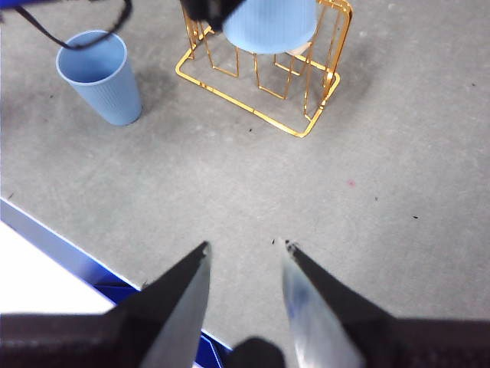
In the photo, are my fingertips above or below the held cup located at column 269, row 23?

below

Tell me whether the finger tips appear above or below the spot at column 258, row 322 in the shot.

above

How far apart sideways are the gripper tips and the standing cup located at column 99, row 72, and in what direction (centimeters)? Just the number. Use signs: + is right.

-20.2

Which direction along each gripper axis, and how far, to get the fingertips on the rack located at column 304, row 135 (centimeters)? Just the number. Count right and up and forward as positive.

7.5, -4.2, 37.5

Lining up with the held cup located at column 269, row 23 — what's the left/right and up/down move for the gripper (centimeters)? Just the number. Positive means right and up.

1.5, 9.2

